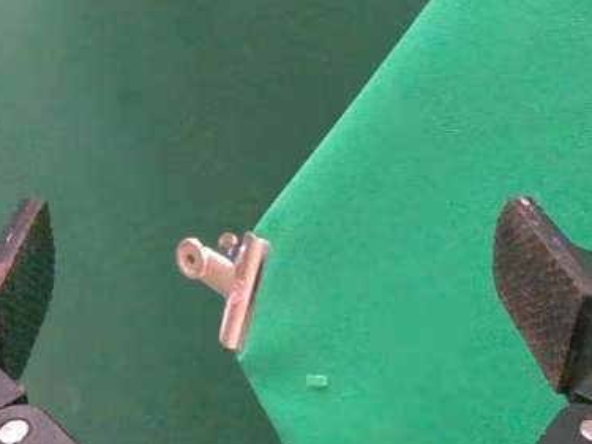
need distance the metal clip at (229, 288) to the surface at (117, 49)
Just about 21.6 cm.
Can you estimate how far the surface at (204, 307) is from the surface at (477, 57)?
That's roughly 25.0 cm.
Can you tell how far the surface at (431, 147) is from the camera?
Roughly 31.9 cm from the viewpoint.
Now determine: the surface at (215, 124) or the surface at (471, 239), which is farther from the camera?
The farther one is the surface at (215, 124).
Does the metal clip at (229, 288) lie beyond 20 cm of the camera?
Yes.
